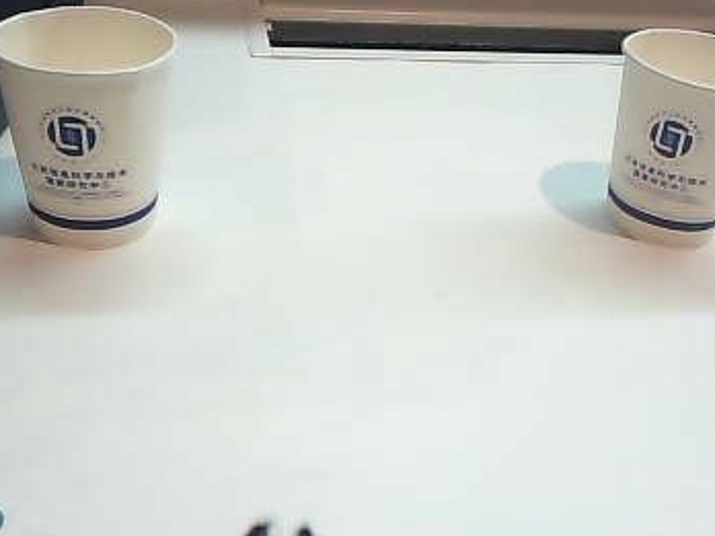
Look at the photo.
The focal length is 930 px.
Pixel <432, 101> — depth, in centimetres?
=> 55.9
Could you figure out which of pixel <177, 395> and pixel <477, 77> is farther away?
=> pixel <477, 77>
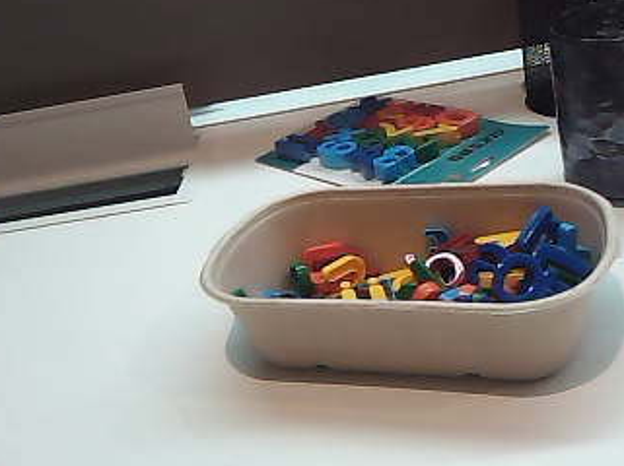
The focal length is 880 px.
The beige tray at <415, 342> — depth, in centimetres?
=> 37.0
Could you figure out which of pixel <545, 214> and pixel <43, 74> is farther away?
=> pixel <43, 74>
